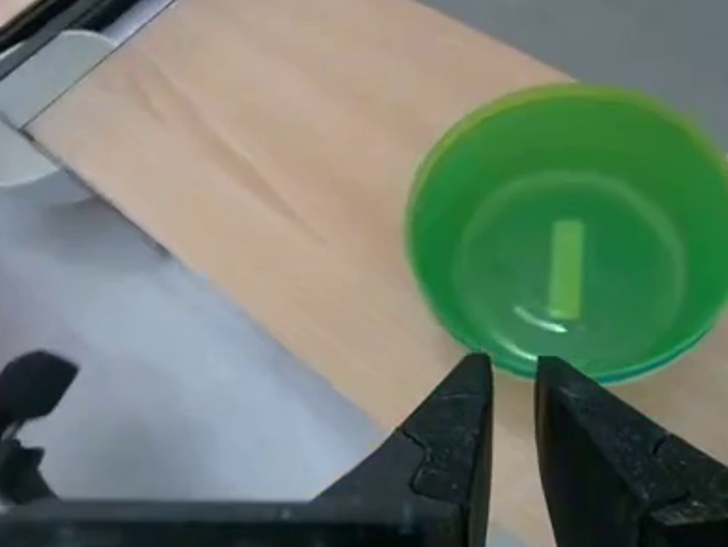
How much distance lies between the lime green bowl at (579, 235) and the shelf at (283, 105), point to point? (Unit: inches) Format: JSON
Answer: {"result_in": 7.7}
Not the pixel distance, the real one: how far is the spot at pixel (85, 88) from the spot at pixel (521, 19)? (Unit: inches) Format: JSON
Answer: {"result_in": 55.0}
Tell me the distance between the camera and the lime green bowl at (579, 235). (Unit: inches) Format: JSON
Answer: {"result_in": 9.3}
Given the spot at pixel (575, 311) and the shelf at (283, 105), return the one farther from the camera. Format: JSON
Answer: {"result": "shelf at (283, 105)"}
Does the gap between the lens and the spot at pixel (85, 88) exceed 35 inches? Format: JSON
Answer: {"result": false}
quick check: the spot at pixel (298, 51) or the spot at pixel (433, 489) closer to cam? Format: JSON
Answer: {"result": "spot at pixel (433, 489)"}
